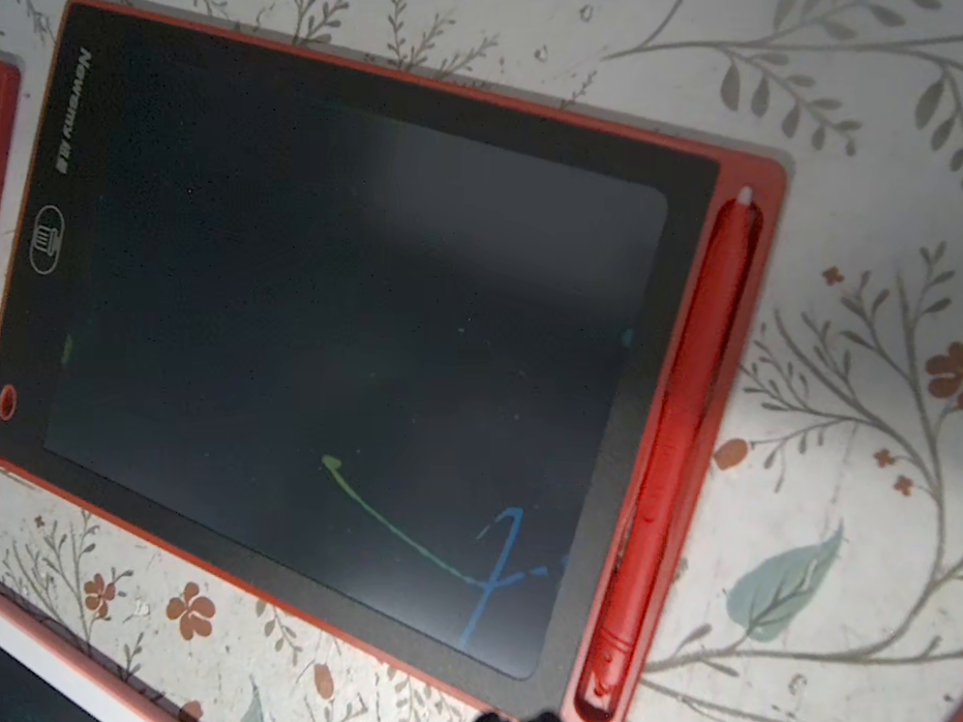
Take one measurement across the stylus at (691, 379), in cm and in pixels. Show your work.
True size: about 12.6 cm
Edge pixels: (592, 720), (747, 190)
Size in the image = sqrt((747 - 592)^2 + (720 - 190)^2) = 552 px
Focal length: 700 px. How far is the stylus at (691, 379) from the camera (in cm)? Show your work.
Distance from the camera = focal length * true size / size in the image = 700 * 12.6 / 552 = 16.0 cm
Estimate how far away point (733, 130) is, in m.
0.166
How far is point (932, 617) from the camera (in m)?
0.154
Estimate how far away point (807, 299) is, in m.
0.161
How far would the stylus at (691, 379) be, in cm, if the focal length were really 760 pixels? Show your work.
Distance from the camera = focal length * true size / size in the image = 760 * 12.6 / 552 = 17.3 cm
